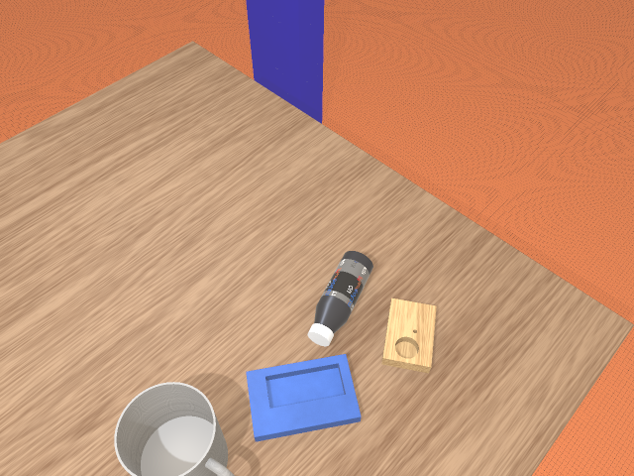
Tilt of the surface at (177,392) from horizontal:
90°
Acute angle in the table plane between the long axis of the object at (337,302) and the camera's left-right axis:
65°
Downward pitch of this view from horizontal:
53°
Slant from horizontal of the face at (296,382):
0°
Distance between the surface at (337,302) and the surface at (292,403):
13.2 centimeters
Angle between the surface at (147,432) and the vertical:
2°
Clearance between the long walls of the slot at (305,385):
4.0 centimeters
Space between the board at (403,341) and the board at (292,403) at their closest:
4.3 centimeters
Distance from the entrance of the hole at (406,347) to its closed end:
1.3 centimeters
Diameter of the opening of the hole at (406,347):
2.9 centimeters
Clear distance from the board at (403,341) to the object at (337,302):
3.9 centimeters
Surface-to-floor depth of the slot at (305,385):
1.3 centimeters
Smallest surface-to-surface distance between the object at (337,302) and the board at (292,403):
1.5 centimeters
